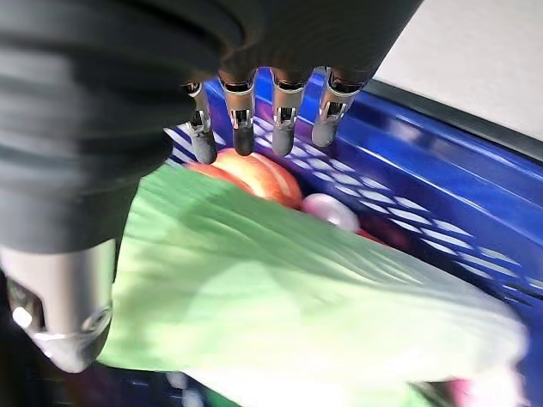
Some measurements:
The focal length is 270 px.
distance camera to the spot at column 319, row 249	6.8in.
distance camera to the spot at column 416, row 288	7.0in.
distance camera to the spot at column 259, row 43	2.7in.
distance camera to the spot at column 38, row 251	2.1in.
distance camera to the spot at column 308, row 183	11.0in.
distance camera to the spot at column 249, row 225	6.5in.
